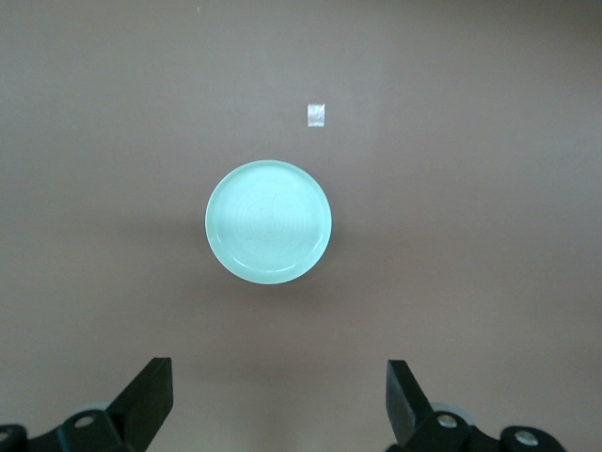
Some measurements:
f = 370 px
<question>Are my finger tips less than 800 mm off from the small round pale mint-green plate located at (268, 218)? (Y/N)</question>
<answer>Y</answer>
